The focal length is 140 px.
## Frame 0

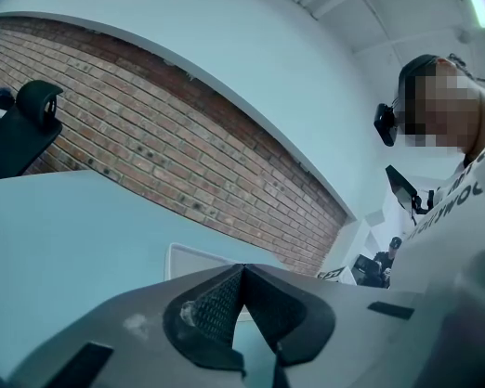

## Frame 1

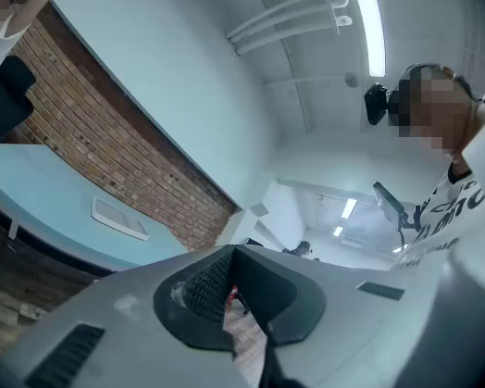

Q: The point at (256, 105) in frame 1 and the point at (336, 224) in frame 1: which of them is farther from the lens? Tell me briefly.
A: The point at (336, 224) in frame 1 is further.
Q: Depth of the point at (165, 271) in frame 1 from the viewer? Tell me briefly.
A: Depth: 6.6cm.
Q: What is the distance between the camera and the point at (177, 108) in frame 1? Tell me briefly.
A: Somewhere near 96.3cm.
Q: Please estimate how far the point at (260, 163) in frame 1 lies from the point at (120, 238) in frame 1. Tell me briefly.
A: Around 198.4cm, point to point.
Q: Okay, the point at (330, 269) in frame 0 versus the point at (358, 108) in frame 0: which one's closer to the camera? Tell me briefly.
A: It looks like the point at (358, 108) in frame 0 is nearer.
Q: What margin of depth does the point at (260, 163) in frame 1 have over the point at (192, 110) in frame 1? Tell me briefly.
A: Depth difference is 108.0cm.
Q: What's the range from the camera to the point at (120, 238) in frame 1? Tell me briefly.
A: Roughly 47.2cm.
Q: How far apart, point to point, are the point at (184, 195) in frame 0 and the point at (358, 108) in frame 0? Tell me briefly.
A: I'd say 174.7cm.
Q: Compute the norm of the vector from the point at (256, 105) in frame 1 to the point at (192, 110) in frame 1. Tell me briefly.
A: Roughly 108.9cm in a straight line.
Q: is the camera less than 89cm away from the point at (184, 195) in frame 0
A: Yes
